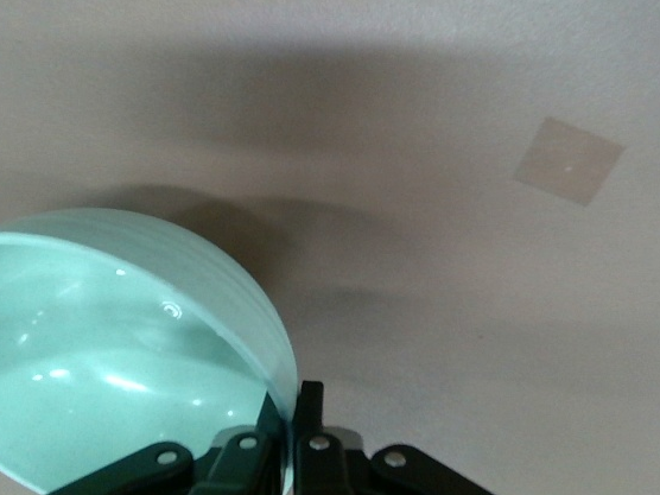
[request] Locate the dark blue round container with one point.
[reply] Not in this picture.
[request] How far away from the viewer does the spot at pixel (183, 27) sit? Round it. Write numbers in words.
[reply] Six inches.
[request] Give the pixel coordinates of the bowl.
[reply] (100, 347)
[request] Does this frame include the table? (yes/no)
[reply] Yes.
